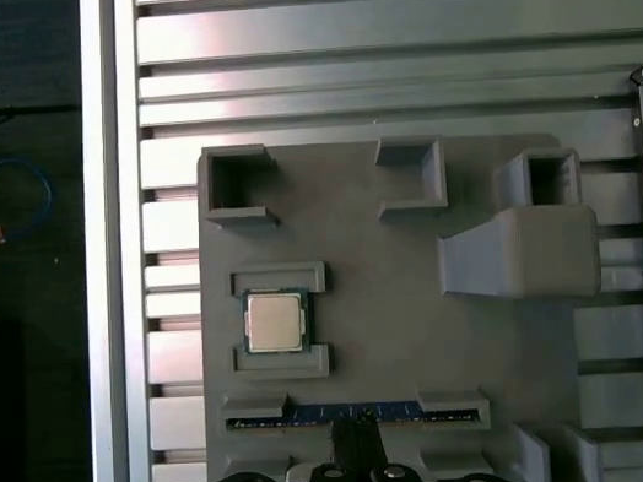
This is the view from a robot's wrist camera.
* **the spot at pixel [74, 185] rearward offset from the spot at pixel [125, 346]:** 90.0 centimeters
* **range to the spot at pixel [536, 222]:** 14.6 centimeters
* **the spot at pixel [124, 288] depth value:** 29.9 centimeters
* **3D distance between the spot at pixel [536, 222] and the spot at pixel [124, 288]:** 24.4 centimeters
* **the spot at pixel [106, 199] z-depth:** 30.4 centimeters
